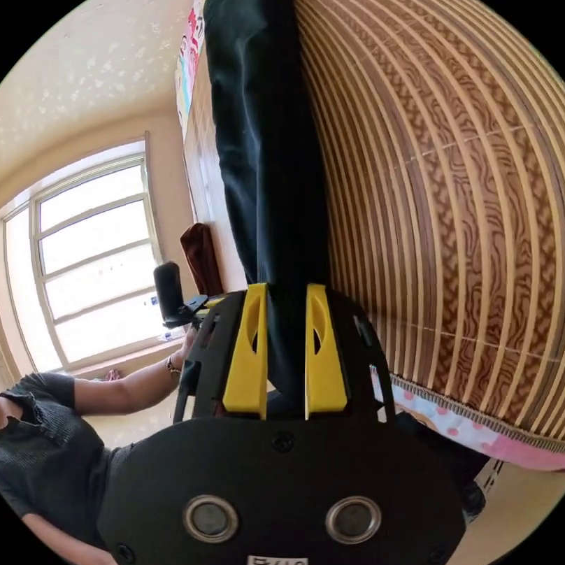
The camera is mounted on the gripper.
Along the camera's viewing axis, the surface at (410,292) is 81 mm out.
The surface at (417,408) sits 82 mm from the camera.
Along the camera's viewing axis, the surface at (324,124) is 97 mm out.
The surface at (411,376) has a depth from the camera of 86 mm.
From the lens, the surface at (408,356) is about 87 mm away.
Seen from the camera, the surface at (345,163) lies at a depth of 95 mm.
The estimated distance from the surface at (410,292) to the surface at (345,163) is 76 mm.
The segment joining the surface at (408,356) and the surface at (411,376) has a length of 13 mm.
